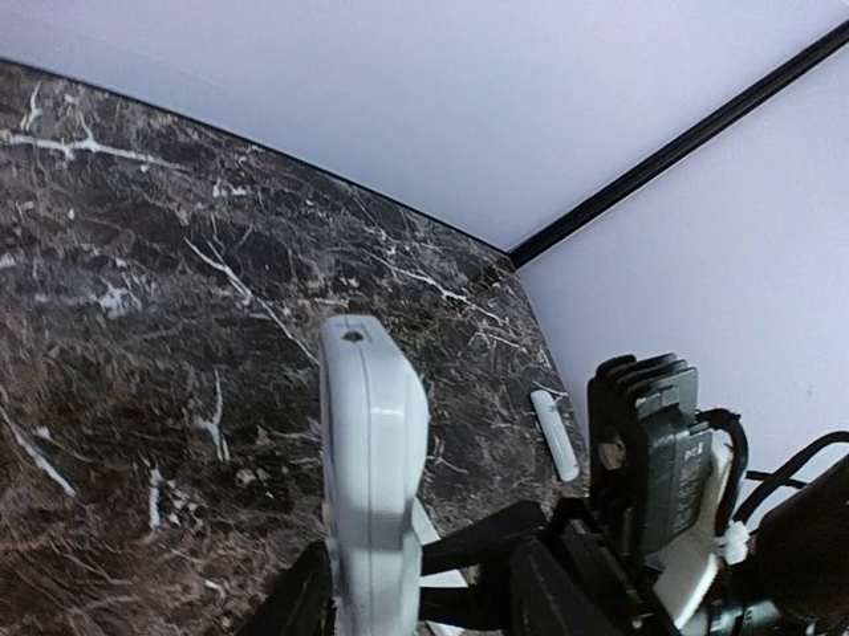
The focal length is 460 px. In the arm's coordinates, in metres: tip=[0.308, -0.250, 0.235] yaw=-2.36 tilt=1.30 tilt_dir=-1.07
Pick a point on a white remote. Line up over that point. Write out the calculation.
White remote: at (373, 394)
Spot straight below the gripper: (160, 595)
Error right in the picture: about -0.033 m (as if seen from straight overhead; perspective puts the point's pixel right of the landing spot)
Error up in the picture: about 0.021 m
Picture right, in the arm's axes = (cos(yaw), sin(yaw)) = (cos(-2.36), sin(-2.36)) = (-0.710, -0.704)
Picture up, in the arm's axes = (-sin(yaw), cos(yaw)) = (0.704, -0.710)
Move = error right * picture right + error up * picture up = -0.033 * (-0.710, -0.704) + 0.021 * (0.704, -0.710) = (0.038, 0.008) m
Goal = tip + move = (0.308, -0.250) + (0.038, 0.008) = (0.346, -0.242) m
Distance to move = sqrt(0.038^2 + 0.008^2) = 0.039 m
Lined up before the move (within 0.02 m)? 0.039 >= 0.02, so no
